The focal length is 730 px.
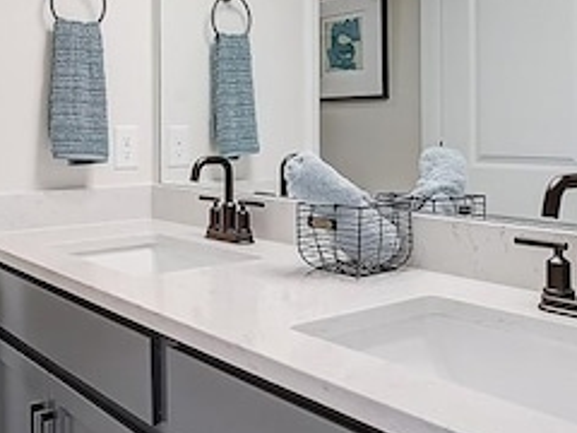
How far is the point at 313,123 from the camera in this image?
1806mm

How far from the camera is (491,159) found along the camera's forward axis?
1457 mm

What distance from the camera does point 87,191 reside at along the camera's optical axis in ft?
6.51

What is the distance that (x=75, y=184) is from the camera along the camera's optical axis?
1981 mm

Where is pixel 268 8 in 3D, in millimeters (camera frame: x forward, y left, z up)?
(1889, 55, 547)

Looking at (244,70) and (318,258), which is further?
(244,70)

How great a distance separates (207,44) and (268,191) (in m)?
0.46

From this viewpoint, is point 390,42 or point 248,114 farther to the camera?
point 248,114

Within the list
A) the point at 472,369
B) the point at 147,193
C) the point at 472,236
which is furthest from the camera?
the point at 147,193

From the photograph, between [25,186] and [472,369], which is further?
[25,186]

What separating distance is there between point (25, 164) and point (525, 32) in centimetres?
124

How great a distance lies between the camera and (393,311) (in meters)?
1.22

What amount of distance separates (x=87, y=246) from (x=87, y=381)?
484mm

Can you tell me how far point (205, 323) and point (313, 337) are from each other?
0.50 ft

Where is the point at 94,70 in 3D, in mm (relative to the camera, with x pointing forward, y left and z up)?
(1899, 524, 392)

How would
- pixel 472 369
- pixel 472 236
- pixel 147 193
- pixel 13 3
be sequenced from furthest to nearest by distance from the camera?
pixel 147 193 → pixel 13 3 → pixel 472 236 → pixel 472 369

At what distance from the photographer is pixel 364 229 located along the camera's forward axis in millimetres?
1387

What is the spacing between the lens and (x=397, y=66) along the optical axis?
5.24 ft

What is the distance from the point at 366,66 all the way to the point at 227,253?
20.7 inches

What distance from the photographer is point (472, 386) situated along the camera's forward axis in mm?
1171

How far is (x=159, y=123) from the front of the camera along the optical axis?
2102 mm

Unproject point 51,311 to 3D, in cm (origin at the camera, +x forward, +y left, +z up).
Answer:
(144, 47, -19)

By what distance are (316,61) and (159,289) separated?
777mm
